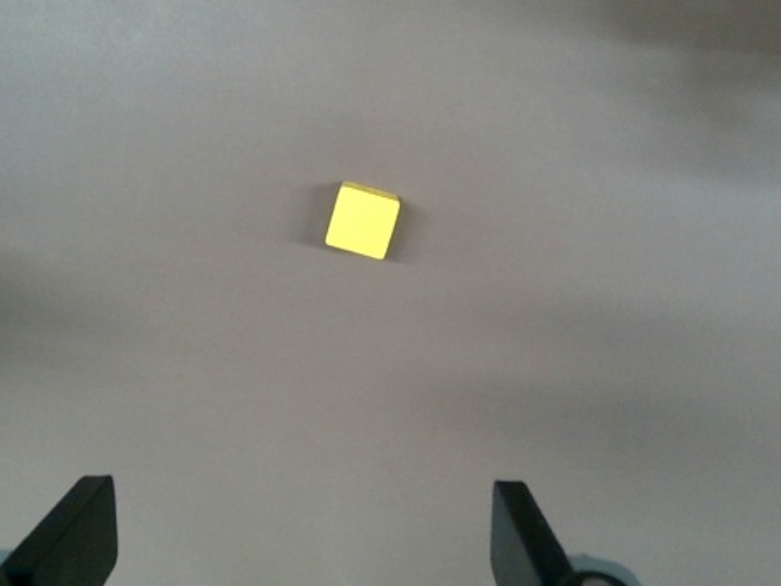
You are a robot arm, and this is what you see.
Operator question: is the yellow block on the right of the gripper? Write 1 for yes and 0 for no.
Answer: 1
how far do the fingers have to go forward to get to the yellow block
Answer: Approx. 36.0 cm
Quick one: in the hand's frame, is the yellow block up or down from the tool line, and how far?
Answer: Up by 6.0 cm
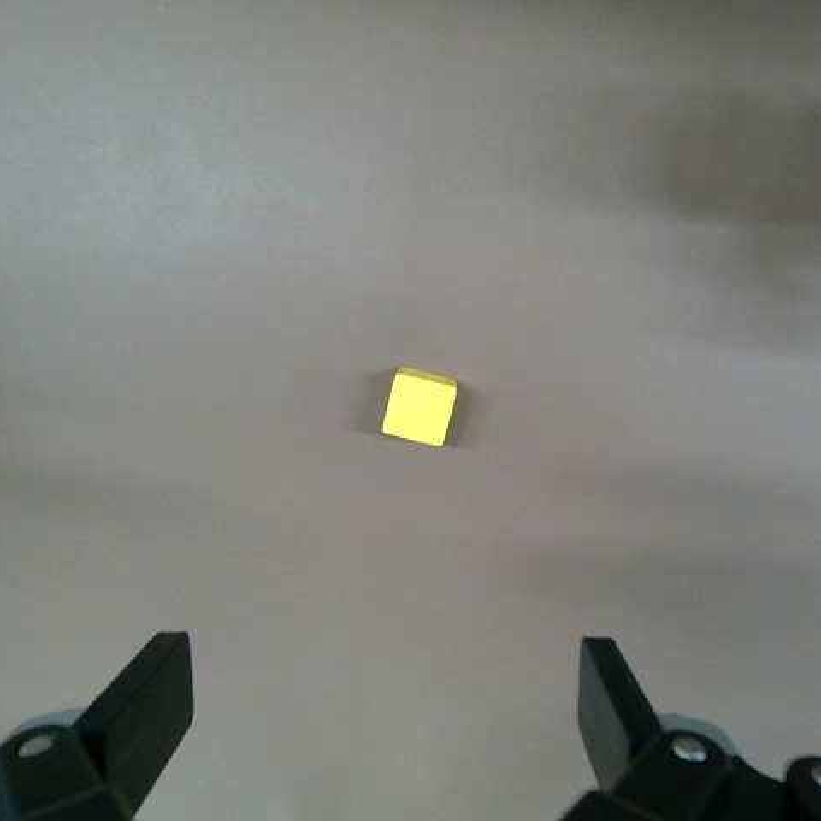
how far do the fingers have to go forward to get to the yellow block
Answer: Approx. 36.2 cm
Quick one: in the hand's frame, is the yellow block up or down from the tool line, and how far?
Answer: Up by 3.0 cm
